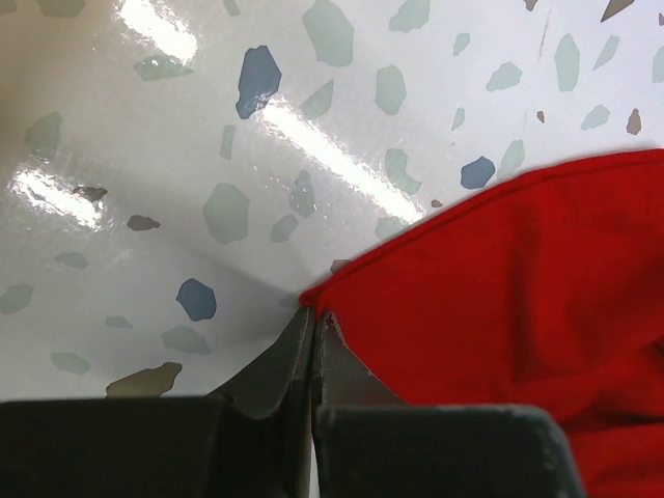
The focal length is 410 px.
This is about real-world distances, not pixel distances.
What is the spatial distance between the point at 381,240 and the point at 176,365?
0.086 m

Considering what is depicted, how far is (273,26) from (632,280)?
0.184 metres

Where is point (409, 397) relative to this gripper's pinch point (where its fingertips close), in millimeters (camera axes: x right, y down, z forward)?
(39, 38, 26)

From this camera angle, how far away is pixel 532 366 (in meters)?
0.185

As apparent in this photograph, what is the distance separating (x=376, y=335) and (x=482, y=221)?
0.203 feet

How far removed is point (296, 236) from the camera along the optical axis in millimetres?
141

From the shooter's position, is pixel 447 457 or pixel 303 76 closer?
pixel 447 457

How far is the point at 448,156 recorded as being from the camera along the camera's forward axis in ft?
0.496

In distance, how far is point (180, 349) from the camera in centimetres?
13.9

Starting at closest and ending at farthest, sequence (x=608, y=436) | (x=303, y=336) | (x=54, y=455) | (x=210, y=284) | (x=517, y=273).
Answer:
(x=54, y=455) → (x=303, y=336) → (x=210, y=284) → (x=517, y=273) → (x=608, y=436)

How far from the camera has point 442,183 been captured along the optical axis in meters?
0.154

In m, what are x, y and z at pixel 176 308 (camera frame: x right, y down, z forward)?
(-0.054, 0.019, 0.135)

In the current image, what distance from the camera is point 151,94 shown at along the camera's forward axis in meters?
0.116

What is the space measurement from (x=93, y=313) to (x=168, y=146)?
5.8 centimetres

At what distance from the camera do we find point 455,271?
0.162 metres

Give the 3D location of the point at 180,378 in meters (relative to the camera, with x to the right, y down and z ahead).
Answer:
(-0.056, 0.044, 0.142)

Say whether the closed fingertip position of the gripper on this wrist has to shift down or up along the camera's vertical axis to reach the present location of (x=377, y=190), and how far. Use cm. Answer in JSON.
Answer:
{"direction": "up", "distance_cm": 4.7}

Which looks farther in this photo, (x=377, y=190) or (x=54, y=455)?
(x=377, y=190)

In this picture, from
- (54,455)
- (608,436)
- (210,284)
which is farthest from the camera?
(608,436)

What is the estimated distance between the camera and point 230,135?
12.5 cm

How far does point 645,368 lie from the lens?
20.9 centimetres

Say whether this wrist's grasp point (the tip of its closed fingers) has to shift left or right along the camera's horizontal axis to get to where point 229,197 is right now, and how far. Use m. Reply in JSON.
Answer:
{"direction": "left", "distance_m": 0.027}

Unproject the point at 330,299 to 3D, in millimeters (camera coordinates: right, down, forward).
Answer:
(-3, 17, 148)

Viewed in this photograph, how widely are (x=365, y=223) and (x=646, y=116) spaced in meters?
0.139

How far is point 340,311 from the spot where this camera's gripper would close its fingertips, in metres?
0.010

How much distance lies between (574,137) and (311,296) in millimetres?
127

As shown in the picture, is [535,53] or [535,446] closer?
[535,446]
